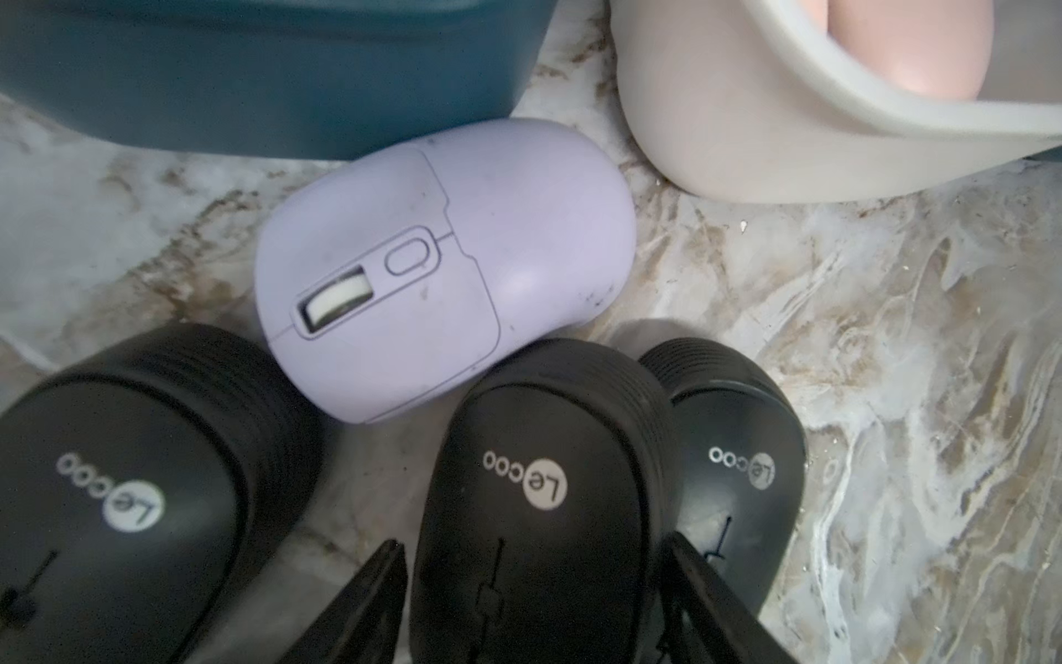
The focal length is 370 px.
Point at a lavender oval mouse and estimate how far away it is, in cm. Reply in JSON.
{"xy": [459, 245], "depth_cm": 8.3}
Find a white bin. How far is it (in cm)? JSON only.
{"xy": [761, 118], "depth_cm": 8.5}
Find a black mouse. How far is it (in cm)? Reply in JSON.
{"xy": [160, 448], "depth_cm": 7.5}
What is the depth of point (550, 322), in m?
0.097
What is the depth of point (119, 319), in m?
0.102
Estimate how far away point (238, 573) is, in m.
0.083
